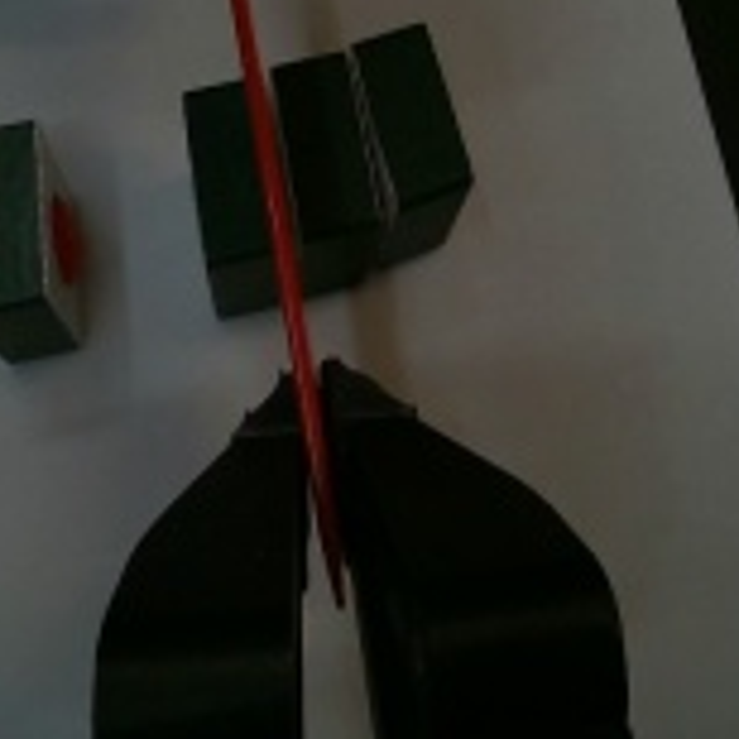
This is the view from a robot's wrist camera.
distance camera the dark green toy sushi roll at (371, 155)
(in cm) Digits only.
16.6
What's the camera depth reading for the point at (683, 189)? (in cm) Digits only.
20.9
Which one is deeper in the image, the separate block at (21, 232) or the point at (640, 381)?
point at (640, 381)
I need to know: is the point at (424, 515) nearer the camera than the point at (635, 2) is?
Yes
In this image, is the point at (631, 64) over 47 centimeters away from the camera?
No
At what distance from the camera does the point at (655, 155) appear? (in cm) Digits only.
21.0
Tell me the distance from the viewpoint to the point at (218, 31). (in cm) Digits only.
20.9
